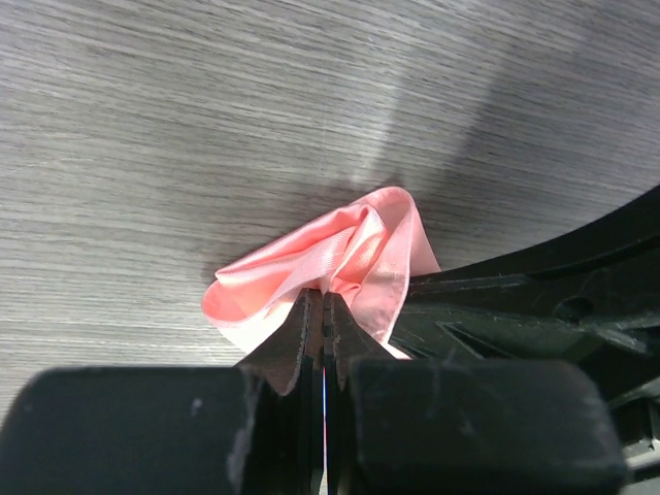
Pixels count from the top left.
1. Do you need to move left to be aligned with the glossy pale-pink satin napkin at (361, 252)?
No.
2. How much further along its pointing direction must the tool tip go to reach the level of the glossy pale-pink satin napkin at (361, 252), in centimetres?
1.3 centimetres.
